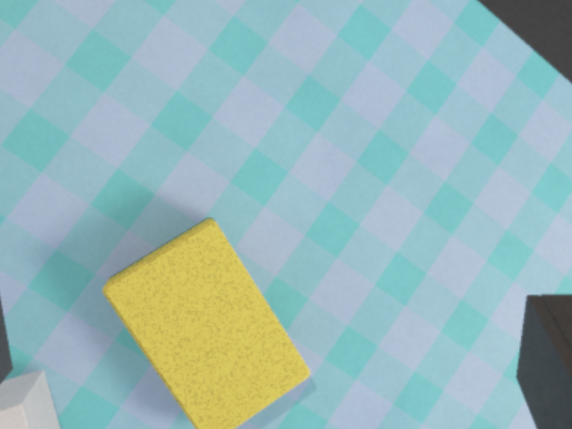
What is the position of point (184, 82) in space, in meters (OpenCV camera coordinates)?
(-0.060, -0.079, 0.393)

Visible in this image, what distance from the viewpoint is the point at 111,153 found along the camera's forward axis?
0.390m

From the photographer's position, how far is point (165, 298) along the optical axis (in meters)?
0.371

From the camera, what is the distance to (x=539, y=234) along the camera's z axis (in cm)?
44.0

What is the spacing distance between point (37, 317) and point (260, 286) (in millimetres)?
128

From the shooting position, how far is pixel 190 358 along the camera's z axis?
14.78 inches

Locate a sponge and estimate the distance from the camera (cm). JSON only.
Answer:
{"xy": [206, 330], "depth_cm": 37.6}

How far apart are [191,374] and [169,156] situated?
0.416 feet

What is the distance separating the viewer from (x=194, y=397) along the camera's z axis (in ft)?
1.238

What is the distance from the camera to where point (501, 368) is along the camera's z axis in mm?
442

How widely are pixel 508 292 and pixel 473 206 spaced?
66 mm

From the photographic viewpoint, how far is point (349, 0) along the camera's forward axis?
0.406 m

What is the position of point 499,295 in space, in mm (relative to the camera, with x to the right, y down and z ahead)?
(148, 56, 438)

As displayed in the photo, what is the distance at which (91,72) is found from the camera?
385mm
